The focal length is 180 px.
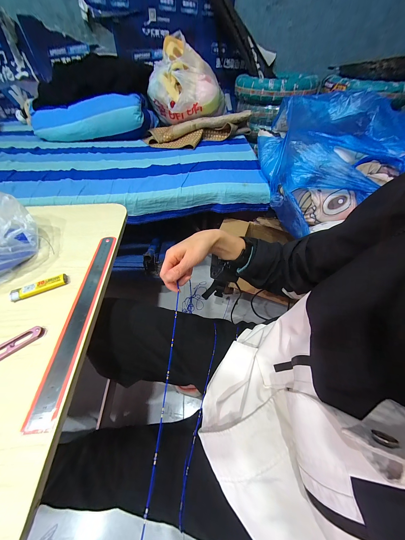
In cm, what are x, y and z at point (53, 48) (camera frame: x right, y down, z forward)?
(-75.1, -111.7, 93.1)

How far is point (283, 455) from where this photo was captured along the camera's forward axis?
0.827 feet

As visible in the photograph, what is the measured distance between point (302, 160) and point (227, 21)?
83.9 centimetres

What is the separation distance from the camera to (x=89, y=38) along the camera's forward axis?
89.8 centimetres

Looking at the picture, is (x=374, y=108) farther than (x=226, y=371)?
Yes

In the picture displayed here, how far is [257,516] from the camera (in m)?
0.256

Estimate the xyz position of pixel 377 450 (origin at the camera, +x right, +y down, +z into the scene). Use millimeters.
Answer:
(86, 88, 90)

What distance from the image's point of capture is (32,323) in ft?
0.940

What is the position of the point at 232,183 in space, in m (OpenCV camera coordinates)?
(0.103, -0.294, 0.631)

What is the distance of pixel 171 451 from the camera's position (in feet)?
1.251

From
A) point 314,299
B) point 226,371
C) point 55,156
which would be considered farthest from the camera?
point 55,156

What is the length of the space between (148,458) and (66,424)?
0.361 meters

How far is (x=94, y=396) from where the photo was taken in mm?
640

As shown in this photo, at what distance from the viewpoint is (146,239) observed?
0.872m

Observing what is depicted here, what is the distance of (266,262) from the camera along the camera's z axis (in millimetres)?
367

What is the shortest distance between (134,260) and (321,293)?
0.723 metres

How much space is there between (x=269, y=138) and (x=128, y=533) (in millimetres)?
1204

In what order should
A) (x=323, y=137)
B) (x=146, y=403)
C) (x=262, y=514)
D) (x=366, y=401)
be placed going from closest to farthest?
(x=366, y=401)
(x=262, y=514)
(x=323, y=137)
(x=146, y=403)

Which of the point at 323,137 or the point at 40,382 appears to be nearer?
the point at 40,382

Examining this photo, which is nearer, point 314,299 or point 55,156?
point 314,299

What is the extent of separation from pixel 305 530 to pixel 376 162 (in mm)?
788

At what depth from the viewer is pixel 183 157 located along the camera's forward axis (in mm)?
752

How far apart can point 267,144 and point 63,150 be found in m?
0.841
